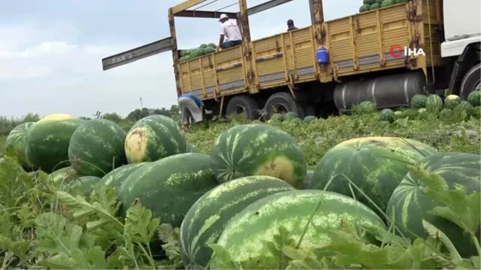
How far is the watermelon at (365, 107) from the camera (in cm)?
928.9
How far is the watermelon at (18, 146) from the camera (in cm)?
352.3
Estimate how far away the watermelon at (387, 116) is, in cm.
805.1
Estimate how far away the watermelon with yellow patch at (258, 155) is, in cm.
179.9
